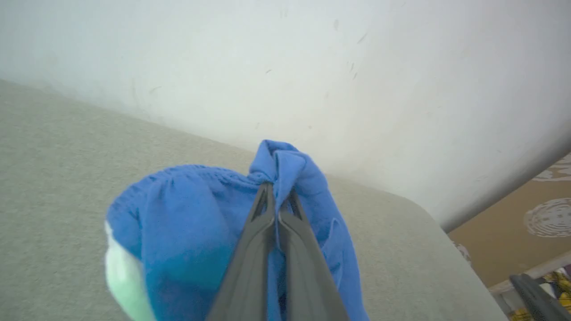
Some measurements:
Compute the depth of pixel (474, 167) in camera coordinates. (in mm) A rough figure will do. Reply in plain English.
Looks like 741 millimeters.
Compute the depth of pixel (127, 39) in camera coordinates. (in mm) A rough figure will do. Reply in plain English.
Looks like 375 millimeters.
Compute the depth of pixel (490, 114) in camera coordinates. (in mm) A rough figure will do. Reply in plain English.
Looks like 594 millimeters.
Compute the depth of pixel (437, 254) in camera coordinates. (in mm) A rough figure will do. Reply in plain English.
Looks like 446 millimeters.
Compute the depth of pixel (361, 42) in camera coordinates. (in mm) A rough figure will do. Reply in plain English.
Looks like 430 millimeters.
Compute the depth of pixel (328, 87) in camera coordinates. (in mm) A rough figure will do. Reply in plain English.
Looks like 483 millimeters.
Can you tell how far pixel (99, 290) is from the camera? (in mm) A rough figure will do. Reply in plain English.
Around 161 millimeters.
